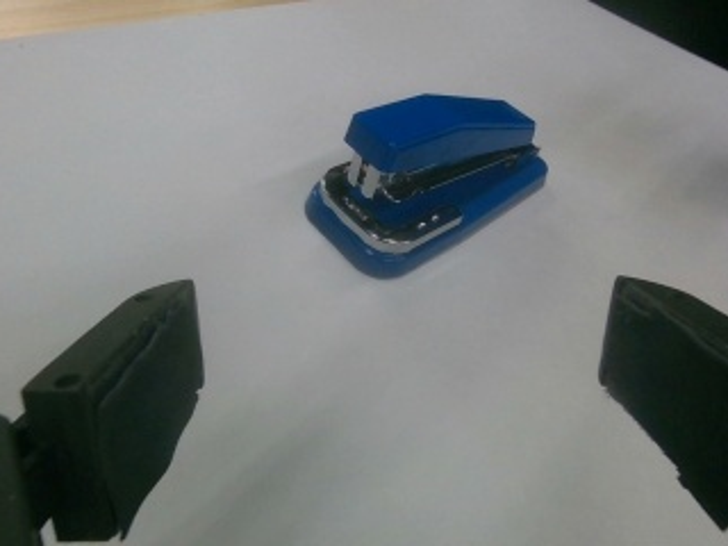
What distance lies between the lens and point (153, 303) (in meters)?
0.08

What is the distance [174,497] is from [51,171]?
14.9 centimetres

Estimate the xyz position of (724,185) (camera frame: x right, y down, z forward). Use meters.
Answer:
(0.233, -0.057, 0.322)

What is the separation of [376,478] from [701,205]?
0.881 ft

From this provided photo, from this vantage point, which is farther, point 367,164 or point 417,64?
point 417,64

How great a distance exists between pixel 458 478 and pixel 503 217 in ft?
0.45

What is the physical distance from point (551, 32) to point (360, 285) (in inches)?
14.13

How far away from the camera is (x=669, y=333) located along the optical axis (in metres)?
0.08

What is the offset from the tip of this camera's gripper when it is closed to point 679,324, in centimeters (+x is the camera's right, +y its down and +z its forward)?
(4.1, 0.0, -3.8)

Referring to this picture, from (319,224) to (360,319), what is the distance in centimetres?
4.9

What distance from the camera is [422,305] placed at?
201mm

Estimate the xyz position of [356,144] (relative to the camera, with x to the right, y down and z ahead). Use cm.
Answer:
(-0.3, -4.9, 18.7)

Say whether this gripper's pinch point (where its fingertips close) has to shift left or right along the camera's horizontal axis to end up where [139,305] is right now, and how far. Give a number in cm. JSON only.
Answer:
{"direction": "left", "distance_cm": 4.4}

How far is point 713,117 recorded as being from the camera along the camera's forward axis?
39.2 centimetres

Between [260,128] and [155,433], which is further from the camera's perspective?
[260,128]

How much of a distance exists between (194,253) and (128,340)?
0.13m

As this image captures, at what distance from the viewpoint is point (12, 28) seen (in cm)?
27.3

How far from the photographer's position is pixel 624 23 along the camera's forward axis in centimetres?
50.0

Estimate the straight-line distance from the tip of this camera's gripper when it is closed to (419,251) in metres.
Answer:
0.10

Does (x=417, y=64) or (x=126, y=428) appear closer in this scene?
(x=126, y=428)

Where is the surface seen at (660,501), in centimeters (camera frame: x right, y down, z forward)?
(10.0, 7.7, 16.8)

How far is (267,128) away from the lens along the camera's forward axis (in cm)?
25.6

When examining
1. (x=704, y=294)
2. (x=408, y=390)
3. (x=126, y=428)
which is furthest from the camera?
(x=704, y=294)

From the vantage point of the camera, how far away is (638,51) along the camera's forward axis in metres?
0.45

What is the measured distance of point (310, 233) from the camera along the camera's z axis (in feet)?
0.70

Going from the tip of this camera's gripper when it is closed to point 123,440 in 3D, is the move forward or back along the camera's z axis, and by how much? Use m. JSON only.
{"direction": "back", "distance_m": 0.046}

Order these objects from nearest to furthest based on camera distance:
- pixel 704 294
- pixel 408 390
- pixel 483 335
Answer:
pixel 408 390 < pixel 483 335 < pixel 704 294
